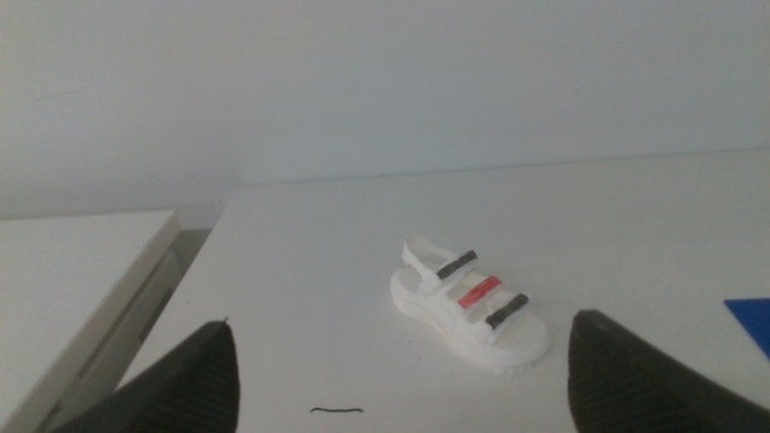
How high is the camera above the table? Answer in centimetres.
The camera is at 25.4cm.

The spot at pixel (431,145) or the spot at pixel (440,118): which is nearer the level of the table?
The spot at pixel (431,145) is lower.

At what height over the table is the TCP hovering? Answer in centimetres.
The tips are 17.3cm up.

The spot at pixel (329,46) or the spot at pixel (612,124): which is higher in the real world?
It's the spot at pixel (329,46).

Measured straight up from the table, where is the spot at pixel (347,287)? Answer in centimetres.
Its height is 0.0cm.

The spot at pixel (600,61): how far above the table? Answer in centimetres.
Its height is 11.2cm.

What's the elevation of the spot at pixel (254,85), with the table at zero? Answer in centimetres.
It's 11.5cm up.

